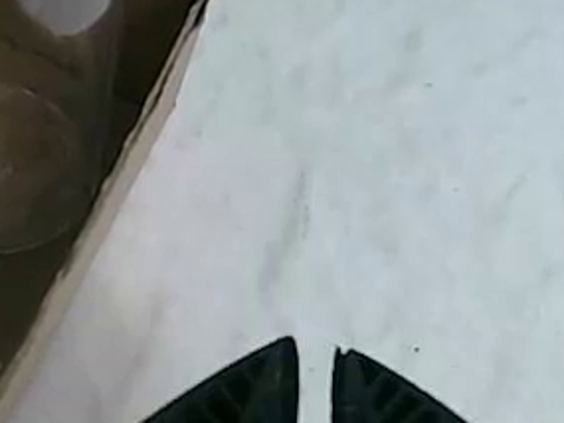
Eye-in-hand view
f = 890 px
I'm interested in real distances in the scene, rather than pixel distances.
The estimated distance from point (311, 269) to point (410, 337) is 1.1 inches.
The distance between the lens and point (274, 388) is 4.8 inches.
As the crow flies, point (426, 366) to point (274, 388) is 3.4 inches.
